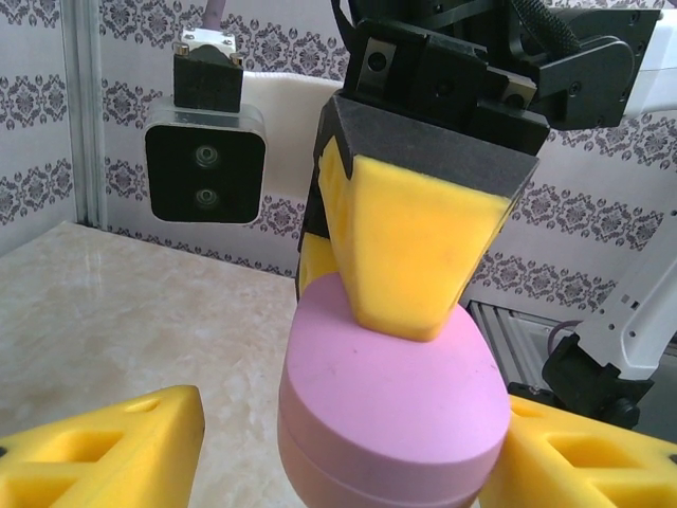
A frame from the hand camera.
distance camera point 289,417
0.067 m
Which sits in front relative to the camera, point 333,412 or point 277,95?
point 333,412
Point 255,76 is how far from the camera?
0.154 m
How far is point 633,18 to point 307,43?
0.501 m
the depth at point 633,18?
0.198 m
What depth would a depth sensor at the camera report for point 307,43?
0.618 m
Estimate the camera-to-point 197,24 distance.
0.626 m
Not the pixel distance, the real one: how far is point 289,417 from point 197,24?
0.703 m
